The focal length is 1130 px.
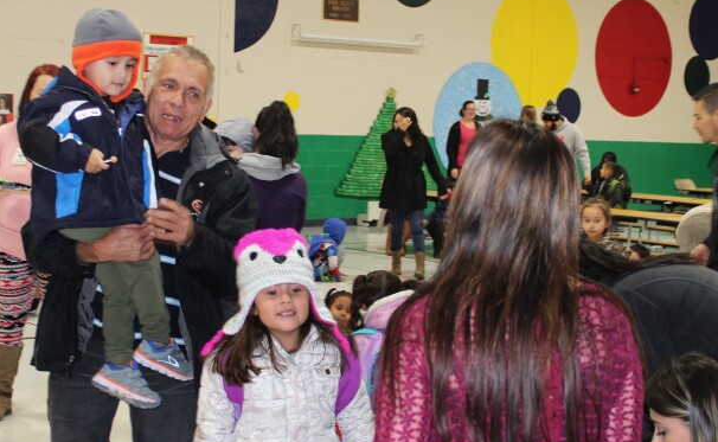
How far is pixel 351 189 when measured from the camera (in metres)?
15.5

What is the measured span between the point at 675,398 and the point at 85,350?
1430 millimetres

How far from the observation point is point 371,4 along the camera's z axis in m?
15.4

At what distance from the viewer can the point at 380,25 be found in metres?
15.6

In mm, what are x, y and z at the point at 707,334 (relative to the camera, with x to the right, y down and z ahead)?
(886, 289, 2833)

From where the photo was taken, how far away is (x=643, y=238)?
14678 mm

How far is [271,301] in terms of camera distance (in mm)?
2702

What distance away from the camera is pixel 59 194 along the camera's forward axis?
2.73 m

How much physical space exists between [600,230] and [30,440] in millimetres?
2981

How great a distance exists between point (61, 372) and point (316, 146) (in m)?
12.4

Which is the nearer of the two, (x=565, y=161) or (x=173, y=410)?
(x=565, y=161)

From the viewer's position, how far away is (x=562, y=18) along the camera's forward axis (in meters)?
17.8

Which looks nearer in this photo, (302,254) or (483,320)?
(483,320)

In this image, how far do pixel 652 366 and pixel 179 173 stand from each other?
1294mm

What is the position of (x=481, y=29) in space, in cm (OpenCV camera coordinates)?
(182, -285, 1673)

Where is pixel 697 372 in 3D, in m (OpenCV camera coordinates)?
(0.80, 0.36, 2.62)

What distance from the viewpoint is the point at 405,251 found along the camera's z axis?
42.9 feet

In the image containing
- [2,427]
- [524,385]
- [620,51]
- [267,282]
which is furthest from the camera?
[620,51]

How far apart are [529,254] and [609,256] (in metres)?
1.17

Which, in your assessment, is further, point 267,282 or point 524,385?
point 267,282

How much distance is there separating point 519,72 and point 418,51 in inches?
80.8

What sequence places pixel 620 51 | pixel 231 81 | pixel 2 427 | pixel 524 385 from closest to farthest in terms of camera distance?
pixel 524 385
pixel 2 427
pixel 231 81
pixel 620 51

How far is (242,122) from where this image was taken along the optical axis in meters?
5.45
